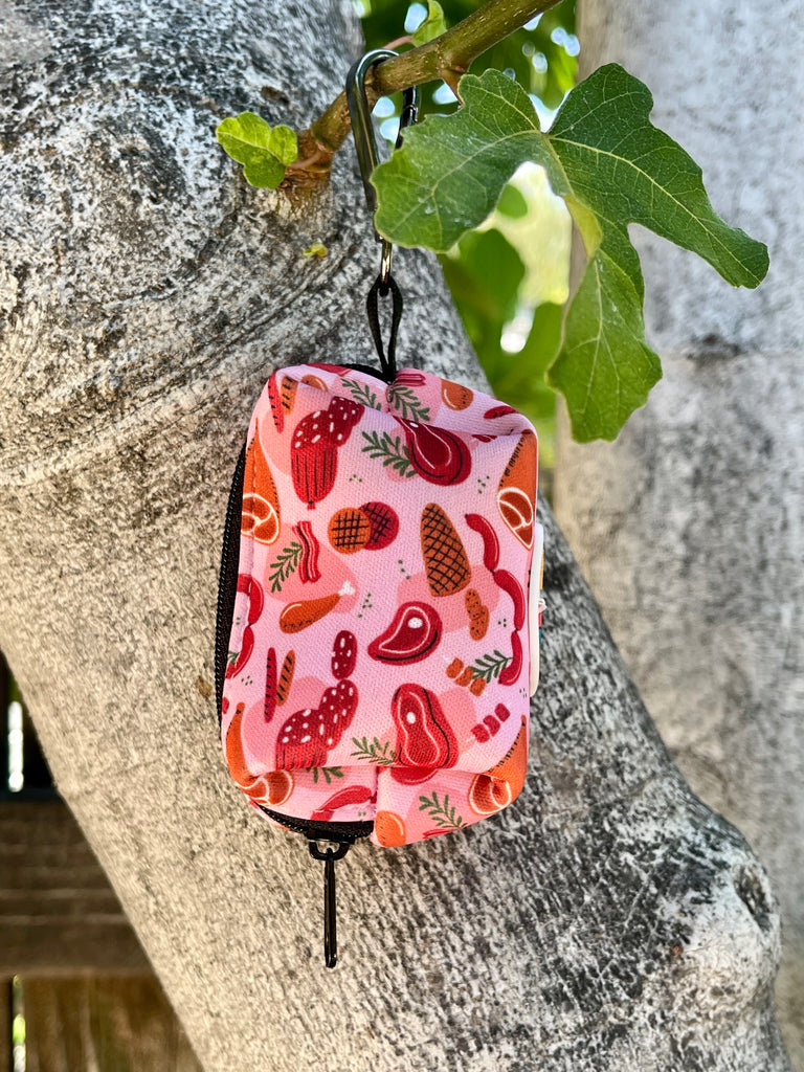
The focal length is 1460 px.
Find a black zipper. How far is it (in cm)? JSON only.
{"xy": [223, 640], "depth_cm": 28.5}
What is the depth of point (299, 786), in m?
0.28
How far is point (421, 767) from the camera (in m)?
0.28
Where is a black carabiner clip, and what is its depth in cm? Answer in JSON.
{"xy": [365, 174], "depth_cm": 28.9}
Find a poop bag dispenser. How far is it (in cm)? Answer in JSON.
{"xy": [376, 607], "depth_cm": 27.8}
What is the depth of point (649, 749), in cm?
32.5
